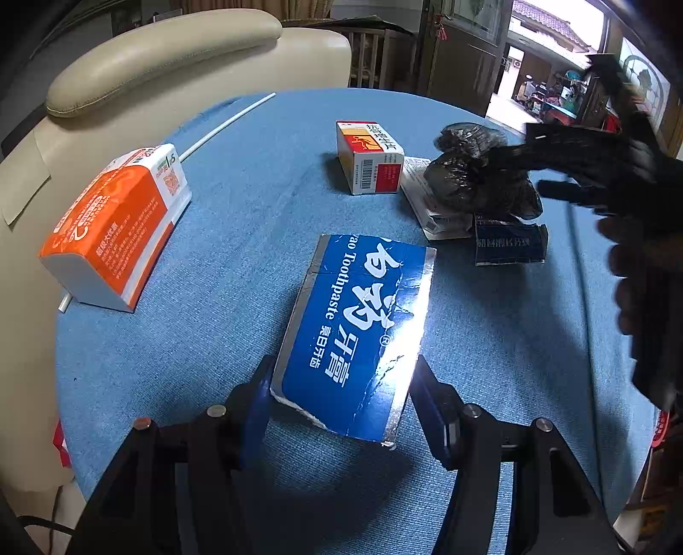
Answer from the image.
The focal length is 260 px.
more distant of the white straw at (214, 132) / the torn blue toothpaste box:
The white straw.
the torn blue toothpaste box - width:
5.1 cm.
d(the torn blue toothpaste box at (349, 349), the white straw at (214, 132)):
40.6 cm.
